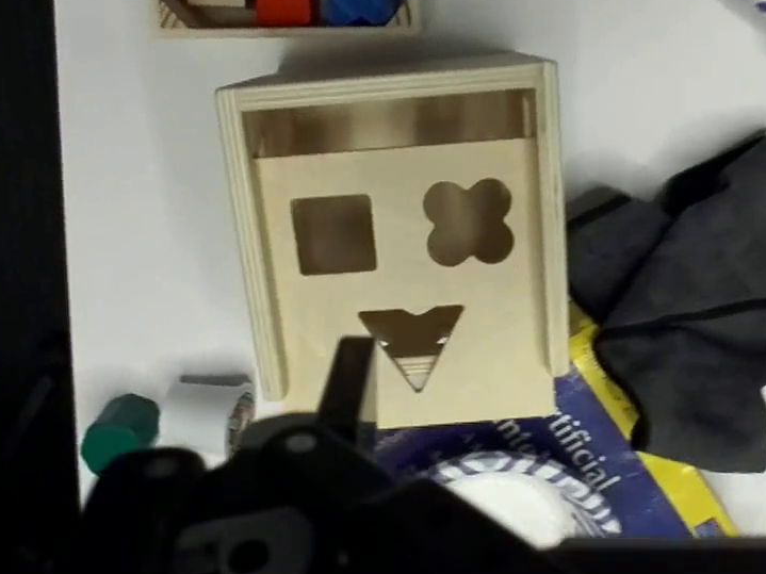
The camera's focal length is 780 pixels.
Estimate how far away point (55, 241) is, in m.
1.216
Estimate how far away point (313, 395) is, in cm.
37.0
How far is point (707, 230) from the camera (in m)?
0.433
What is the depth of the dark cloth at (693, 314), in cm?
45.4
